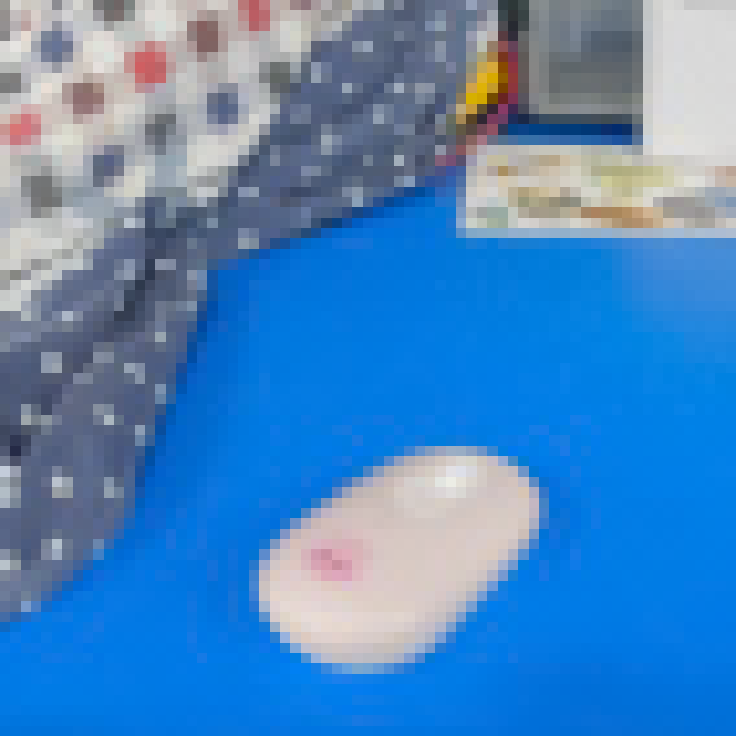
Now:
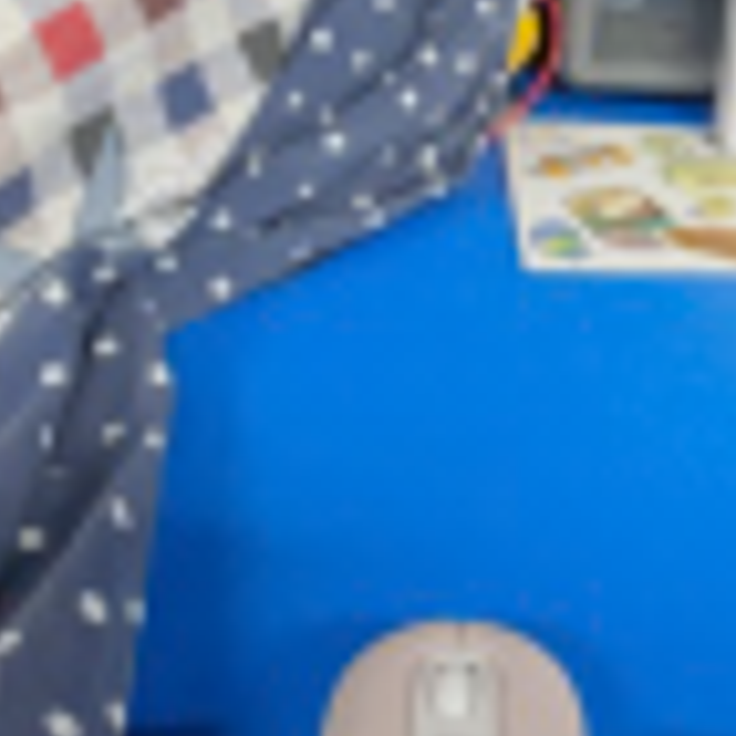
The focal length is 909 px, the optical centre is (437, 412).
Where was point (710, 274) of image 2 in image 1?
[603, 236]
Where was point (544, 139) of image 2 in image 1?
[501, 154]
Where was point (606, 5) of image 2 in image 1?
[553, 53]
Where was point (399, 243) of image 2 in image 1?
[380, 219]
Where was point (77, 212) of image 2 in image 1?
[151, 177]
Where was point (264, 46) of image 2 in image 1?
[278, 76]
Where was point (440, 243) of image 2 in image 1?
[410, 219]
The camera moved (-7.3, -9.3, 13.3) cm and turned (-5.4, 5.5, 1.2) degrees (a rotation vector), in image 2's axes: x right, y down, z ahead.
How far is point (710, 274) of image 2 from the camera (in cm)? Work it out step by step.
Match in image 1: (603, 236)
Lens distortion: too large to triangulate
Depth by eye ≈ 36.6 cm
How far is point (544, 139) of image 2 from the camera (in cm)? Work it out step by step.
Match in image 1: (501, 154)
Lens distortion: too large to triangulate
Depth by eye ≈ 46.1 cm
